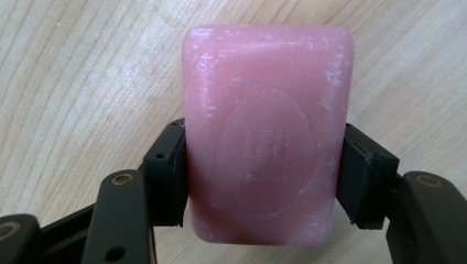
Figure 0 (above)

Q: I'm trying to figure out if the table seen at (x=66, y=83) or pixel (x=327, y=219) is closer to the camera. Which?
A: pixel (x=327, y=219)
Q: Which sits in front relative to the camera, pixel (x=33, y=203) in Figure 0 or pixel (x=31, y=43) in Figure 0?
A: pixel (x=31, y=43) in Figure 0
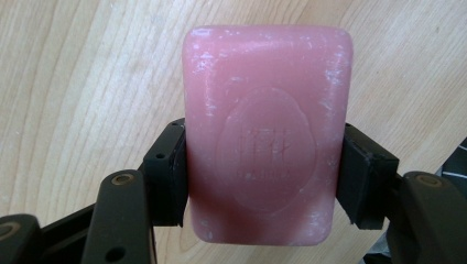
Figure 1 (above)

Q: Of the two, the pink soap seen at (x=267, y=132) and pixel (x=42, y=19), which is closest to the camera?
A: the pink soap seen at (x=267, y=132)
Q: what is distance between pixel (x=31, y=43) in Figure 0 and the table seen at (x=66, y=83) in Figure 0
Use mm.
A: approx. 20 millimetres
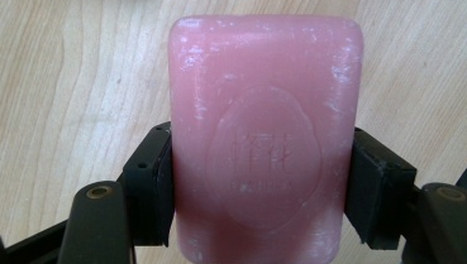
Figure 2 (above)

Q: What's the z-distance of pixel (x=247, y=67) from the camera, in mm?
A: approx. 64 millimetres
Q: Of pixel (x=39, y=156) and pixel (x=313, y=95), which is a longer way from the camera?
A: pixel (x=39, y=156)
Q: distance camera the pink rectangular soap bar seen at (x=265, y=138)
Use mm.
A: approx. 67 millimetres
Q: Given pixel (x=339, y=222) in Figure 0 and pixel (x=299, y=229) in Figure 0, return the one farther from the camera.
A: pixel (x=339, y=222) in Figure 0
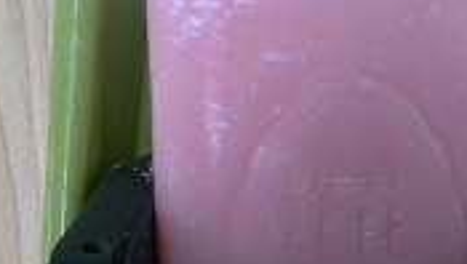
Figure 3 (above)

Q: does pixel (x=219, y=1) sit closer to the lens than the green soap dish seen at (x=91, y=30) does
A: yep
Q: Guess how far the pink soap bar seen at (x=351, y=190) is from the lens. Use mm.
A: approx. 66 millimetres
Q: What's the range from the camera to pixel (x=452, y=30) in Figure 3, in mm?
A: approx. 65 millimetres
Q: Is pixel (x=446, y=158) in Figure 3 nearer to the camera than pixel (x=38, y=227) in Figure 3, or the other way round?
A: pixel (x=446, y=158) in Figure 3
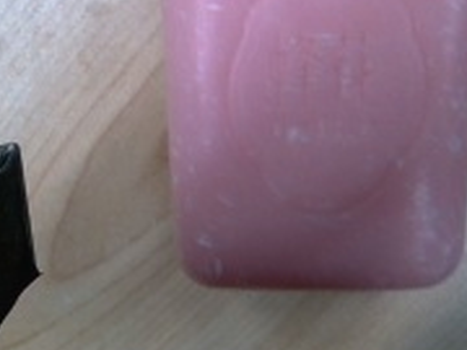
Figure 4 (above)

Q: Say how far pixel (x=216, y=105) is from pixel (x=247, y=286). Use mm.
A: approx. 34 millimetres
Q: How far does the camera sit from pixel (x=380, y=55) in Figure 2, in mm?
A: approx. 160 millimetres
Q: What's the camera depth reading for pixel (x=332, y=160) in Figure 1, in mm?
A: approx. 73 millimetres
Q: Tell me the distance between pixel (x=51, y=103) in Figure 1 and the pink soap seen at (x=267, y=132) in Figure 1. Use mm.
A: approx. 139 millimetres
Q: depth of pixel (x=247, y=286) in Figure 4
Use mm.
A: approx. 101 millimetres
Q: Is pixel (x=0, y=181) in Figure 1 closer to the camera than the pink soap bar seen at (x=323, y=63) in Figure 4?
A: nope
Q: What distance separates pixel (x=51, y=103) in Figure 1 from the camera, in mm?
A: approx. 140 millimetres
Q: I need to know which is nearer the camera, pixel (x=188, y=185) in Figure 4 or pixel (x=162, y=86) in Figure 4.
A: pixel (x=188, y=185) in Figure 4
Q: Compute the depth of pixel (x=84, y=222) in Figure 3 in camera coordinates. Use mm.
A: approx. 73 millimetres
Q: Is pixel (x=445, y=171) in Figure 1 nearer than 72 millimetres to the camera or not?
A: nope
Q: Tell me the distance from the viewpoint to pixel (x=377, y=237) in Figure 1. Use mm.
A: approx. 179 millimetres
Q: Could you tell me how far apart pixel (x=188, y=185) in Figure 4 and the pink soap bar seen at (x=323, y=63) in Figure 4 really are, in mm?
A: approx. 30 millimetres
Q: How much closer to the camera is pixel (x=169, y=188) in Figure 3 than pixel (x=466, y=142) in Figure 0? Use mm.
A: 40 millimetres
